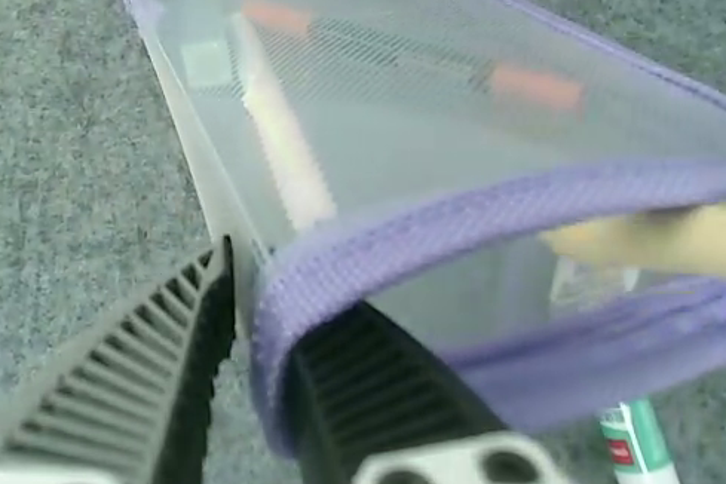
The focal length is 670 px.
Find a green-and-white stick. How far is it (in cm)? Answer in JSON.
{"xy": [634, 456], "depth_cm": 24.1}
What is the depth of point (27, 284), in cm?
25.7
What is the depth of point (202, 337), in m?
0.10
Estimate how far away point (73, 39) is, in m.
0.28
